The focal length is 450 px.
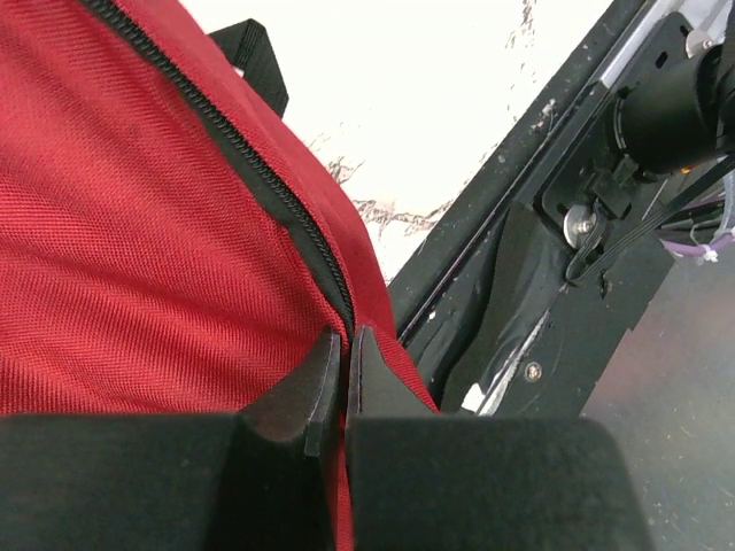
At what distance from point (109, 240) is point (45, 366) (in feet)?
0.175

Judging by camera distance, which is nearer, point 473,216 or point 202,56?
point 202,56

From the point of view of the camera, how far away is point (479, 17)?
27.8cm

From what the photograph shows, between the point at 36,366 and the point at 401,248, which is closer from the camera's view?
the point at 36,366

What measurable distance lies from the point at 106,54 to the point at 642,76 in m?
0.328

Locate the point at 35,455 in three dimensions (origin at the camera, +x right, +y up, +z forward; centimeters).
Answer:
(-2.4, -1.2, 3.2)

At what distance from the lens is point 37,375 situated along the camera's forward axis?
0.165 m

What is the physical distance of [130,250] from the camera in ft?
0.541

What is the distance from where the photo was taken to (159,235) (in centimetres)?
16.5

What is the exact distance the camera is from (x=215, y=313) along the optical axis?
0.567 feet

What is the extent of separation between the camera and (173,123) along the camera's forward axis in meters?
0.158

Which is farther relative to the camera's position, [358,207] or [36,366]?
[358,207]

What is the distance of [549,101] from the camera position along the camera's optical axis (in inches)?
11.70

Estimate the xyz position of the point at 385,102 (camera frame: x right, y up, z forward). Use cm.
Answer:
(0.8, 10.1, 25.4)

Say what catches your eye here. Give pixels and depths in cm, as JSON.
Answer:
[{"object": "black zipper", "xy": [230, 126], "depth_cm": 14.1}, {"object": "black mounting rail", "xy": [517, 287], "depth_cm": 27.6}]

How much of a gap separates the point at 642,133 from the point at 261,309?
25.7 centimetres

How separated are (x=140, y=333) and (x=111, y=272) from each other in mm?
25

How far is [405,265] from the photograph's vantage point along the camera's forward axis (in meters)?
0.254
